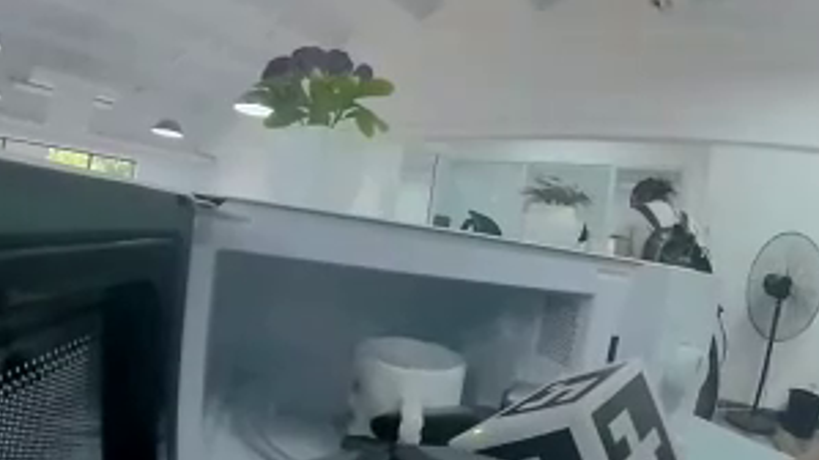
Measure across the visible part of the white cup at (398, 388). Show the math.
Physical size ≈ 8.9 cm
Opposite edges: (354, 381), (459, 399)
Size in the image = √((459 - 354)² + (399 - 381)²) = 107 px
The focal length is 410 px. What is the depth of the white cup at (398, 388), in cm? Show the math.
Distance = focal length · physical size / size in the image = 410 · 8.9 / 107 = 34.1 cm
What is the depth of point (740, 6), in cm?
265.1
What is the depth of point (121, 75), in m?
5.017
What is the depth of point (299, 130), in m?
0.334
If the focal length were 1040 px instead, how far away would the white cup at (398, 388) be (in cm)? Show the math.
Distance = focal length · physical size / size in the image = 1040 · 8.9 / 107 = 86.5 cm
